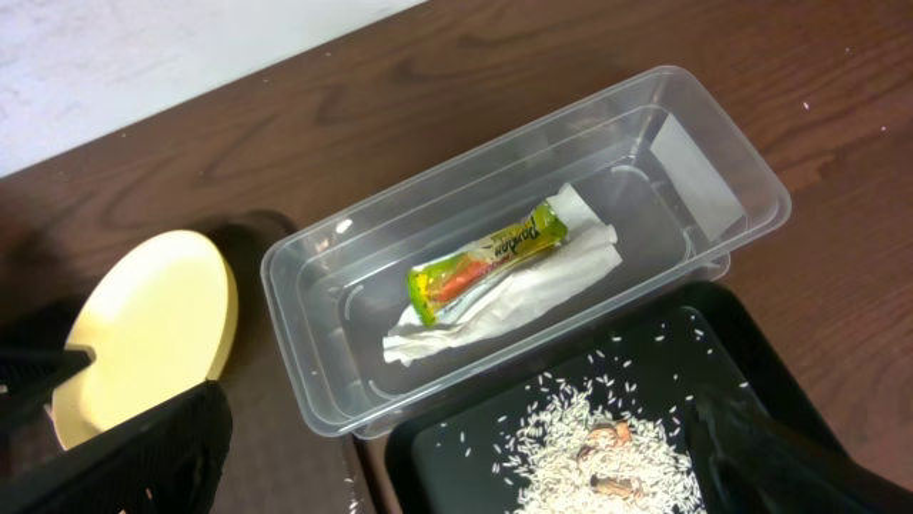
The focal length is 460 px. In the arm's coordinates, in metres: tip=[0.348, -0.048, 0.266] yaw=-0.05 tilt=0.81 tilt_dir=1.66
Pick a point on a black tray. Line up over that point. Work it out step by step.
Black tray: pixel (445, 480)
Where the gripper would land: (506, 433)
Offset right in the picture ≈ -0.045 m
Offset up in the picture ≈ -0.032 m
Picture right, in the arm's axes = (cos(yaw), sin(yaw)) = (cos(-0.05), sin(-0.05)) = (0.999, -0.050)
Picture up, in the arm's axes = (-sin(yaw), cos(yaw)) = (0.050, 0.999)
Move = offset right · picture right + offset up · picture up = -0.045 · (0.999, -0.050) + (-0.032) · (0.050, 0.999) = (-0.047, -0.030) m
New position = tip + move = (0.348, -0.048) + (-0.047, -0.030) = (0.301, -0.078) m
Length of the move = √((-0.047)² + (-0.030)²) = 0.056 m
Already lined up (within 0.02 m)? 0.056 ≥ 0.02, so no
